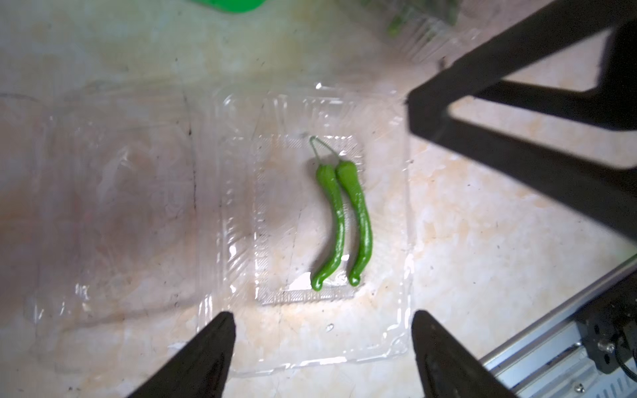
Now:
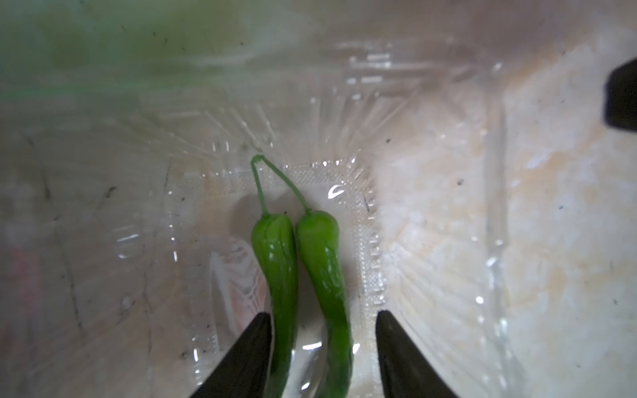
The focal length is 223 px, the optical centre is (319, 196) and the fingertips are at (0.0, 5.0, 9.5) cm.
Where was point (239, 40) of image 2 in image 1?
[300, 68]
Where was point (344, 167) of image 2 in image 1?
[347, 141]
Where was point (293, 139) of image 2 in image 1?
[322, 122]
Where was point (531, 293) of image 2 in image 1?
[449, 233]
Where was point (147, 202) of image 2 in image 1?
[242, 146]
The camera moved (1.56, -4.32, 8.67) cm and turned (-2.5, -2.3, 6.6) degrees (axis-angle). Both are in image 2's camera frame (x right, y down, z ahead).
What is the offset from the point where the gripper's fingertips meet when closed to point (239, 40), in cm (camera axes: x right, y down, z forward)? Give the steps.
Same point in image 1: (300, 68)
Lens distortion: small
Corrected for the turn = (300, 68) rotated by (2.5, 2.3, -6.6) degrees = (293, 58)
Parallax in x = 293 - 239 = 54 px
Pixels from centre = 293 - 319 = -26 px
Depth = (focal length * move right - pixels from centre * move ahead) / parallax = (223 * 1.56 - (-26) * 8.67) / 54 = (347.88 - (-225.42)) / 54 = 573.3 / 54 = 10.6 cm
Right of the camera: about -3.8 cm
Down from the camera: about -7.0 cm
Offset = (right, down, depth) - fingertips = (-3.8, -7.0, 10.6) - (0.0, 5.0, 9.5) = (-3.8, -12.0, 1.1) cm
If I closed now, would that point be between the fingertips? no
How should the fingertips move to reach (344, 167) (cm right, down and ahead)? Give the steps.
Same point in image 1: (347, 141)
Lens distortion: small, but non-square pixels can throw off triangulation
Depth by eye: about 11.2 cm
Right of the camera = (x - centre x) * depth / focal length = (344 - 319) * 11.2 / 223 = 1.3 cm
Down from the camera = (y - centre y) * depth / focal length = (167 - 196) * 11.2 / 223 = -1.5 cm
Offset = (right, down, depth) - fingertips = (1.3, -1.5, 11.2) - (0.0, 5.0, 9.5) = (1.3, -6.5, 1.7) cm
If I closed now, would that point be between the fingertips? no
